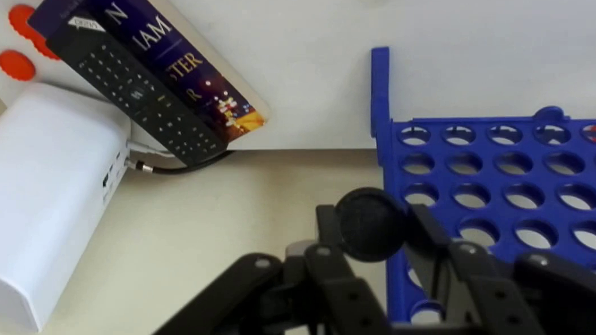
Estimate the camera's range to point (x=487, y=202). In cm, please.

Somewhere near 28.6 cm.

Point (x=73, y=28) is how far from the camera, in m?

Roughly 0.323 m.

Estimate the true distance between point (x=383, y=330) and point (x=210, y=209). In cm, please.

It's about 39.2 cm.

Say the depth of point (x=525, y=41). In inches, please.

That's 13.4 in.

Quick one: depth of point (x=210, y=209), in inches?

Depth: 18.1 in.

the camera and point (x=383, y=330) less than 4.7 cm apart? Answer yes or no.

no

